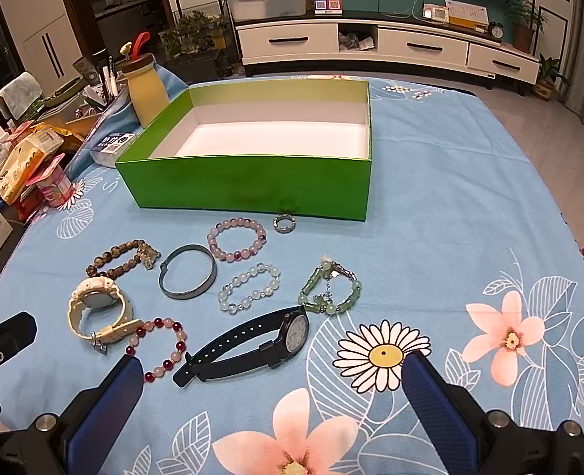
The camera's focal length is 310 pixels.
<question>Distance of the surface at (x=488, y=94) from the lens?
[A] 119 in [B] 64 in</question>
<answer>[B]</answer>
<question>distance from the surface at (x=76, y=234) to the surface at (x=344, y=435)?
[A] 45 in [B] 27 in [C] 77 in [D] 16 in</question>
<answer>[D]</answer>
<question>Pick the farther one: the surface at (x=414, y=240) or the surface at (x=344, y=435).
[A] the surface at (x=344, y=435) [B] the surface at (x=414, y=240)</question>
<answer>[B]</answer>
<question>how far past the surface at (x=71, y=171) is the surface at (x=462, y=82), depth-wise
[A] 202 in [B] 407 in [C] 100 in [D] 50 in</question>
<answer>[D]</answer>
